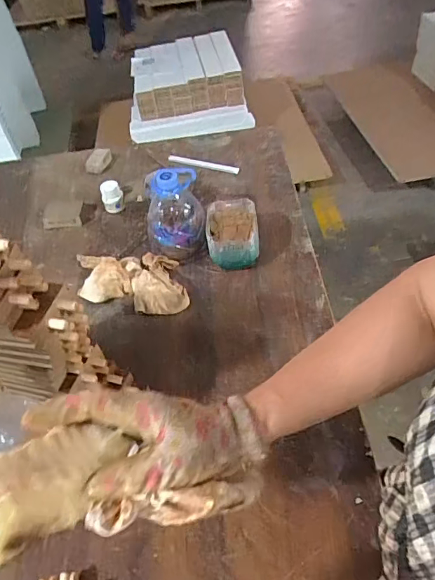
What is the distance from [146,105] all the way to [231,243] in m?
1.38

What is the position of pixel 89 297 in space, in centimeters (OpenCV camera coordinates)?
(-19.3, 1.2, 70.2)

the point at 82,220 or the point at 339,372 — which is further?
the point at 82,220

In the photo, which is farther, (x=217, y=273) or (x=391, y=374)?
(x=217, y=273)

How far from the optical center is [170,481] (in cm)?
30.6

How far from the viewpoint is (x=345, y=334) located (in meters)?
0.39

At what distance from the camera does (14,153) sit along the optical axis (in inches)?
79.99

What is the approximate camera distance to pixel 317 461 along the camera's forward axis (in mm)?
509

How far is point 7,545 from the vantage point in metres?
0.27

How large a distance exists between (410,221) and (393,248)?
14.9 centimetres

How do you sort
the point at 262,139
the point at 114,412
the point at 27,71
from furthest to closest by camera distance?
the point at 27,71, the point at 262,139, the point at 114,412

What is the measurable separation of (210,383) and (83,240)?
0.38 m

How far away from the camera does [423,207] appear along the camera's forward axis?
1845mm

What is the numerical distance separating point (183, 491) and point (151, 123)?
179.8 centimetres

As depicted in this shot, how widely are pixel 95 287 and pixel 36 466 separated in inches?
16.96

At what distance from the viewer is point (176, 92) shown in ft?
6.01

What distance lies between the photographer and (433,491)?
0.868 feet

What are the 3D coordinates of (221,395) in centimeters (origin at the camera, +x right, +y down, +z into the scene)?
(0.5, 13.2, 57.8)

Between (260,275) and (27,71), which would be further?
(27,71)

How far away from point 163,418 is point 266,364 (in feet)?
0.99

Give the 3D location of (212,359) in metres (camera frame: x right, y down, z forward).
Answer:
(-0.006, 0.092, 0.613)

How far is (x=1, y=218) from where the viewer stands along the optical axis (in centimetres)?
82.9

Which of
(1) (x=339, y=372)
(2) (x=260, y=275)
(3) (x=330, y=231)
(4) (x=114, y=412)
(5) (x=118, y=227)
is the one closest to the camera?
(4) (x=114, y=412)
